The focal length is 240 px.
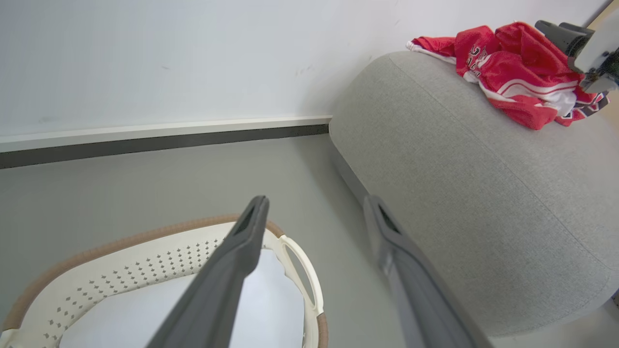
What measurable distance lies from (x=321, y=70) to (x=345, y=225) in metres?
0.394

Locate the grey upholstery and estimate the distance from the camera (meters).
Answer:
(459,183), 0.363 meters

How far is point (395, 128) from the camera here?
1.436 ft

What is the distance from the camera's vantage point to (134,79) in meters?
0.412

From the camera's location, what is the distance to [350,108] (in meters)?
0.525

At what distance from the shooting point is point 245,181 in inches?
22.53

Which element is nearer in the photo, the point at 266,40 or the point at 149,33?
the point at 149,33

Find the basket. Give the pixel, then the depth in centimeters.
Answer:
[144, 261], 30.8 centimeters

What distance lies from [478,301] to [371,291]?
0.196m

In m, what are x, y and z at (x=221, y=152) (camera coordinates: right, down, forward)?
(-0.227, -0.083, 0.604)

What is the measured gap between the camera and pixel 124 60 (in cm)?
38.3

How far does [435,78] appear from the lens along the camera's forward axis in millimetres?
423

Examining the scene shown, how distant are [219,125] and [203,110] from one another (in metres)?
0.052

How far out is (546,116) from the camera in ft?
1.154

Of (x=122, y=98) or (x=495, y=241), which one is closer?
(x=495, y=241)

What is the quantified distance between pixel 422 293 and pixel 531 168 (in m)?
0.398

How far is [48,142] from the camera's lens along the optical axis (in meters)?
0.411

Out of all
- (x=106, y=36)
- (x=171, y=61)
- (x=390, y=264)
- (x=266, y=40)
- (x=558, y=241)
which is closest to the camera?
(x=390, y=264)

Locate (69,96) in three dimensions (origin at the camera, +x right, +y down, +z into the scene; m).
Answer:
(-0.412, -0.150, 0.383)
